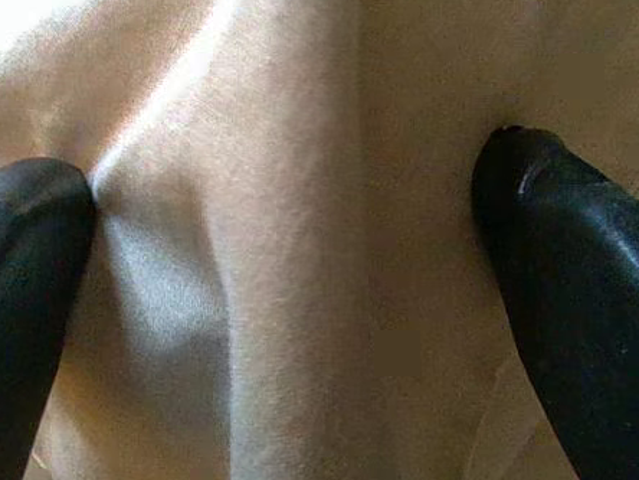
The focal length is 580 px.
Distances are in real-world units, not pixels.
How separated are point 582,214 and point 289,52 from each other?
1.55 inches

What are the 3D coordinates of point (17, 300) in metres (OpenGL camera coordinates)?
(-0.035, -0.007, -0.065)

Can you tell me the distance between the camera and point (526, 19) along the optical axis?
0.09 meters

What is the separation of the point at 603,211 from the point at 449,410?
4.6cm

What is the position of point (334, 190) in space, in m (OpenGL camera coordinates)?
(0.002, 0.006, -0.069)

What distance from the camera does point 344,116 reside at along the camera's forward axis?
6.9cm

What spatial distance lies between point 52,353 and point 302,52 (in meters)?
0.05

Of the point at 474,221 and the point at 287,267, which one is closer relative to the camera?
the point at 287,267

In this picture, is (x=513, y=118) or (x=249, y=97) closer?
(x=249, y=97)

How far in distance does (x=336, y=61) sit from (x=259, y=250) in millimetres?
24

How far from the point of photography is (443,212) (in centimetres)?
9.2

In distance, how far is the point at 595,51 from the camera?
0.305ft

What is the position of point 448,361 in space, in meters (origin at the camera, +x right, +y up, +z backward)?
(0.022, -0.020, -0.098)

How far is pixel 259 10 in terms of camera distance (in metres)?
0.07

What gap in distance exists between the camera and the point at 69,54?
0.09 m

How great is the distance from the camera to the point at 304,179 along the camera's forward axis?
0.07 m

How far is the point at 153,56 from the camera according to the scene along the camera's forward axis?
0.08 metres

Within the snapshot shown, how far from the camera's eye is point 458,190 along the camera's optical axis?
0.09m

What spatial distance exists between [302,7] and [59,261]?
47 mm

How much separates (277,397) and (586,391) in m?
0.04
